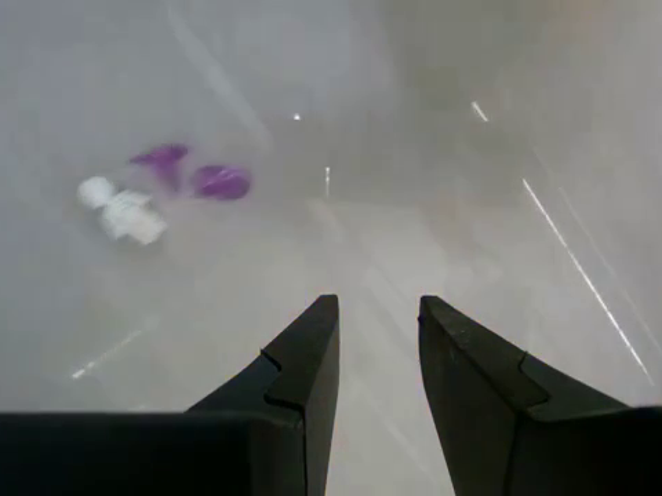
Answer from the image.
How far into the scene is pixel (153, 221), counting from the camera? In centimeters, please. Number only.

19.1

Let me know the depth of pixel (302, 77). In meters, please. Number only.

0.169

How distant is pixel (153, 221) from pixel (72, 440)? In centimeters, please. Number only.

16.7

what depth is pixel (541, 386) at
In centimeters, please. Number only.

6.4

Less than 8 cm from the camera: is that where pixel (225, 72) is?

no

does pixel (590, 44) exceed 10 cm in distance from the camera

yes

